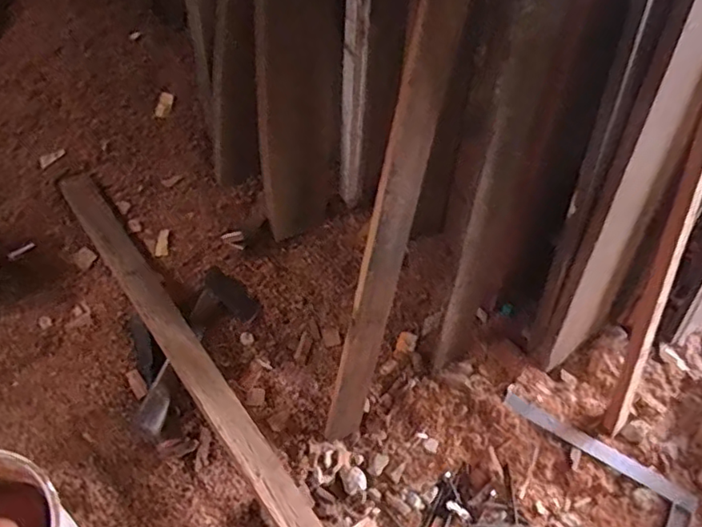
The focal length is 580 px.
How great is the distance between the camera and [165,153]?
0.987m

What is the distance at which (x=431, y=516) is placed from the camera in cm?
83.6

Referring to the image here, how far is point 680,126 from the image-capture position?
839 mm

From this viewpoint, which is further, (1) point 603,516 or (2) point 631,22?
(1) point 603,516

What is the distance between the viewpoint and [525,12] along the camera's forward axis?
682 millimetres

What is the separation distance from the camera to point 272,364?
91.3 centimetres

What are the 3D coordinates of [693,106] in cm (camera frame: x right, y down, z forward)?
(42.7, -19.5, 82.5)

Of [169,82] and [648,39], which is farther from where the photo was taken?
[169,82]

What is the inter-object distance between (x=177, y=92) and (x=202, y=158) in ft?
0.378

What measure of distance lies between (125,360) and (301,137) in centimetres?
47.9

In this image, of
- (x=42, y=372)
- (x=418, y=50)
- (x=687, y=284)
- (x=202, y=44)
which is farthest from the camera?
(x=687, y=284)

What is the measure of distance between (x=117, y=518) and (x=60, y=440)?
0.140m

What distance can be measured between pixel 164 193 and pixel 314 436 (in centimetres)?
47.9

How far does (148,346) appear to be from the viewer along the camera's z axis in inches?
33.58

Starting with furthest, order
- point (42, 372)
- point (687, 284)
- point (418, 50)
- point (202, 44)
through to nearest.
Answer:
point (687, 284) > point (202, 44) > point (42, 372) > point (418, 50)

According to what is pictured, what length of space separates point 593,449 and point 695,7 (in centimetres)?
60.1

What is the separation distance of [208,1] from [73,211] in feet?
1.302

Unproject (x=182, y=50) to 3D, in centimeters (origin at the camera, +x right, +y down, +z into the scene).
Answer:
(-28.1, -34.7, 96.4)

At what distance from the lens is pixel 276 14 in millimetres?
903

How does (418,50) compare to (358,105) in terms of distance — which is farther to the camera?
(358,105)

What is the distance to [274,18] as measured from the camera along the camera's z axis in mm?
905

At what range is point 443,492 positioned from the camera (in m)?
0.855

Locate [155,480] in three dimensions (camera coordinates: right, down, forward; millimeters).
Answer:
(-279, 310, 780)
